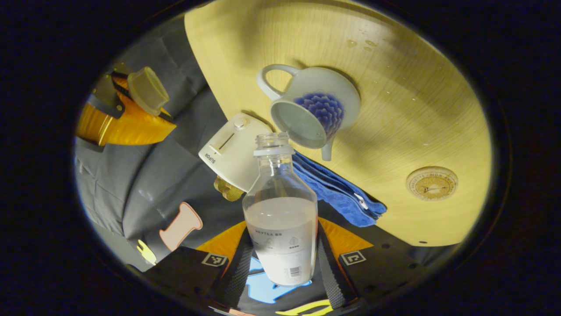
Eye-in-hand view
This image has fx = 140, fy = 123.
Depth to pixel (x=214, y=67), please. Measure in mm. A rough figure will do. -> 224 millimeters
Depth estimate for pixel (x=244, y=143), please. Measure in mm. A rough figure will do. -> 276 millimeters
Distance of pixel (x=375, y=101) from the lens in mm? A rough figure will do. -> 114 millimeters
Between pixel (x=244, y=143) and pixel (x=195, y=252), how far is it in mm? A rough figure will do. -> 243 millimeters
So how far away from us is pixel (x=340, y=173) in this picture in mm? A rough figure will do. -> 290 millimeters
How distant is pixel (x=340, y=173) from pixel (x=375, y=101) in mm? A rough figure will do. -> 206 millimeters
